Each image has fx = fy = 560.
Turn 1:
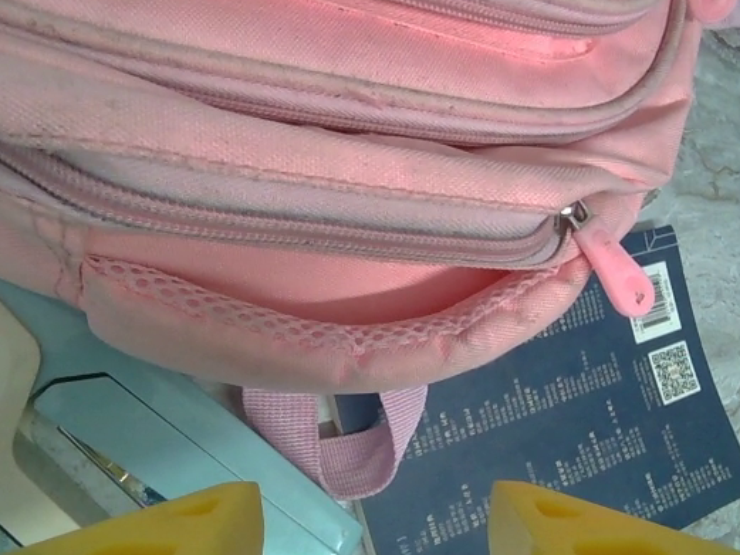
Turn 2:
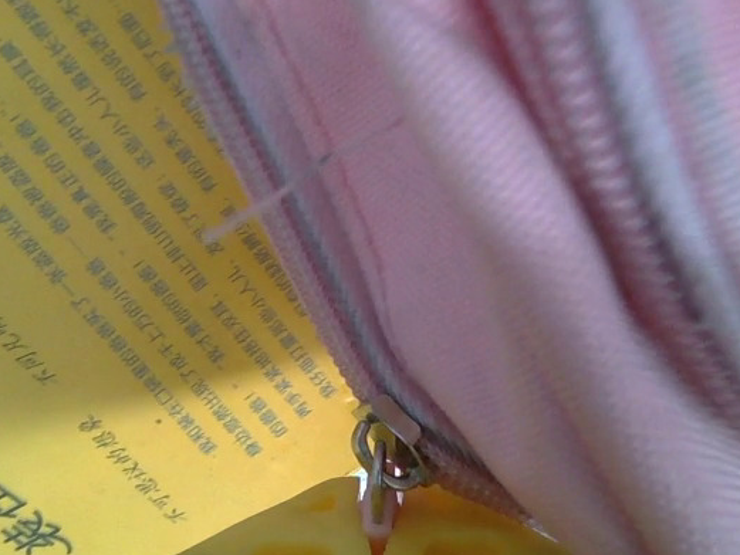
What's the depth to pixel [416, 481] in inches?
3.2
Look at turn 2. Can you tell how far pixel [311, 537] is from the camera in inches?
2.8
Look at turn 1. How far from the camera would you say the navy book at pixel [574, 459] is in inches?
9.3
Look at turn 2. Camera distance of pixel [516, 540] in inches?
2.7
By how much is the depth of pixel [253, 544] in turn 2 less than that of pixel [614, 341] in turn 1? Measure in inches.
7.3
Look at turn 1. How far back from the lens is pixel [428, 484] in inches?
8.2
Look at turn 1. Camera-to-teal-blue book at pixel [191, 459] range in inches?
6.0
